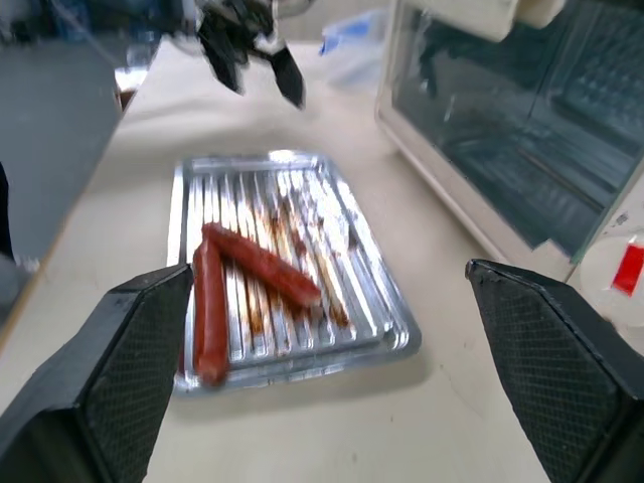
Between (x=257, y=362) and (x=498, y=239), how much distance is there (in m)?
0.190

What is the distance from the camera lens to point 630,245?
0.198 meters

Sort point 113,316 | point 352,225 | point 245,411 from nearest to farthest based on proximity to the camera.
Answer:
point 113,316 < point 245,411 < point 352,225

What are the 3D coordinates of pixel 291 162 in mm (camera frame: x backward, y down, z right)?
(-397, -79, -25)

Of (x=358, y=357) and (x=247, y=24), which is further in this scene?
(x=247, y=24)

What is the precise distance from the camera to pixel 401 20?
0.371 meters

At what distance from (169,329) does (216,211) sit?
0.263 meters

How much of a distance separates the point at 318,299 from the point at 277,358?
4.6 centimetres

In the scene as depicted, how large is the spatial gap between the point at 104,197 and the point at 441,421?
1.025ft

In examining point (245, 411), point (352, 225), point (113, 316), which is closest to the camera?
point (113, 316)

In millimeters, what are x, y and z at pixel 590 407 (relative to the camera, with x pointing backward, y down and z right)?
(-60, 25, 42)

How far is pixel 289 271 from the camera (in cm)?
26.1

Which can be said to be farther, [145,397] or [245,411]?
[245,411]

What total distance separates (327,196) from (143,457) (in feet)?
0.998

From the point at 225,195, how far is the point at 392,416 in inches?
9.06

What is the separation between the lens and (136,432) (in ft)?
0.221

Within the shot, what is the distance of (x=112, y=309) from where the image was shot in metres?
0.070

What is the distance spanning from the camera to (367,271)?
290 mm

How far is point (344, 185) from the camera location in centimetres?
37.7

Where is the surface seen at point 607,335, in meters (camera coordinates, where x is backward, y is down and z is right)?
(-0.063, 0.015, 0.047)

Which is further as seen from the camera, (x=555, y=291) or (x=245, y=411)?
(x=245, y=411)

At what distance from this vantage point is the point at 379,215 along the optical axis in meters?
0.365

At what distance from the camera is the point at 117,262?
0.286 meters
